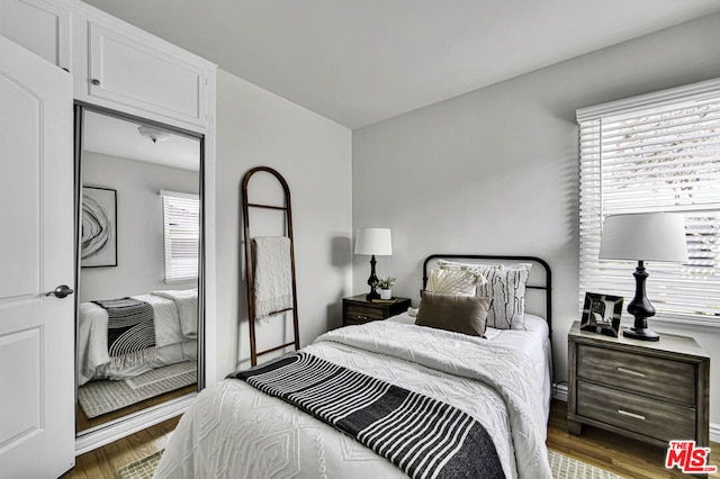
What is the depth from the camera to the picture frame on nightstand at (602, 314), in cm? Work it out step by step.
Edges: (605, 294), (599, 334)
Actual size parallel to the image plane ≈ 25.7 cm
Size in the image = √((605 - 599)² + (334 - 294)²) = 40 px
Focal length ≈ 330 px
Distance = focal length × actual size / size in the image = 330 × 25.7 / 40 = 212.0 cm
